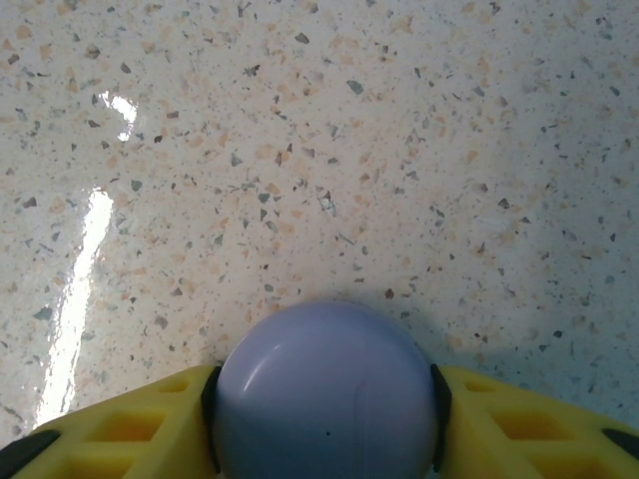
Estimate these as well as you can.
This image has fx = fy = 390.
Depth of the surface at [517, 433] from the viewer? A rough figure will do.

3 inches

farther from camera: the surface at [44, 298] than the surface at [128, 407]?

Yes

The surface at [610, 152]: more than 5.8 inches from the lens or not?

No

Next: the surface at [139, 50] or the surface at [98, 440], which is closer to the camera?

The surface at [98, 440]

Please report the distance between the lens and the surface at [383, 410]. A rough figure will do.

3 inches

